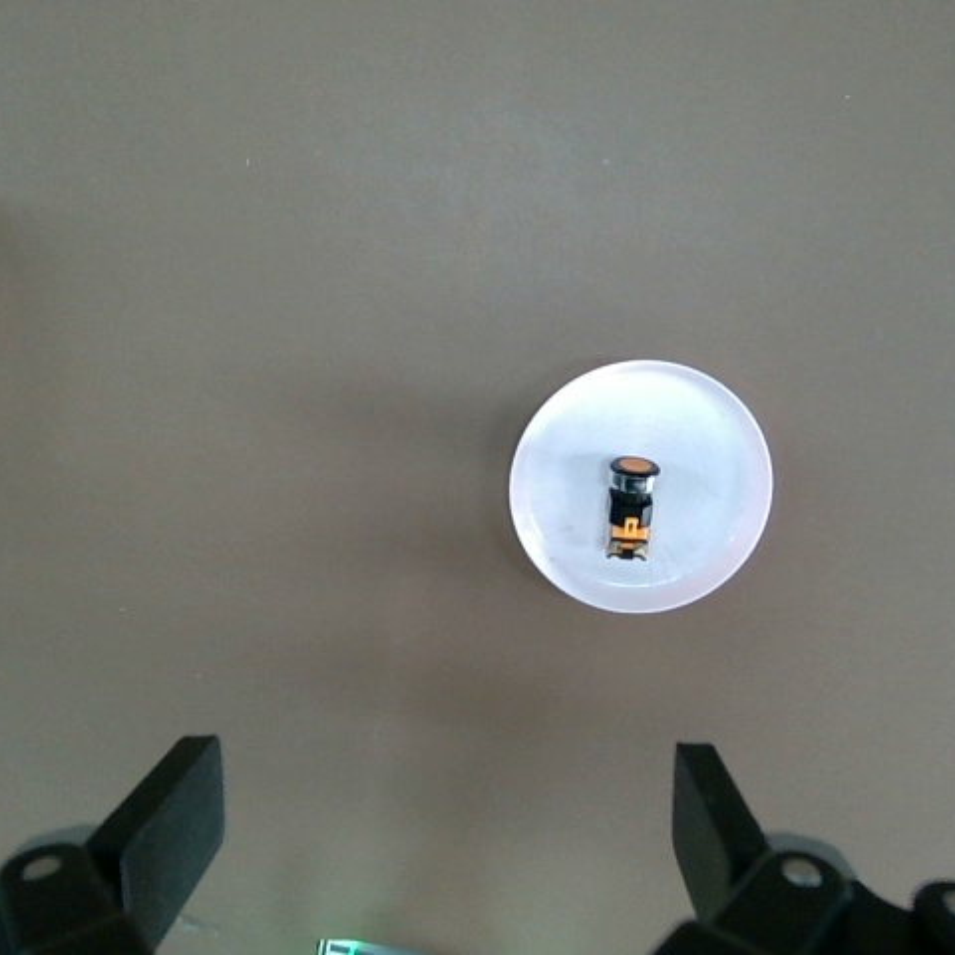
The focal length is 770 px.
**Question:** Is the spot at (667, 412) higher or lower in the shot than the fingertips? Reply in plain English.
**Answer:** The spot at (667, 412) is higher in the shot.

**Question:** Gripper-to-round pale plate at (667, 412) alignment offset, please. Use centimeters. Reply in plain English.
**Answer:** Jog 12.8cm right and 6.3cm up.

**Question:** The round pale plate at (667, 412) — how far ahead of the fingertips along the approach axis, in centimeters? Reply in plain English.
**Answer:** The round pale plate at (667, 412): 38.7cm.

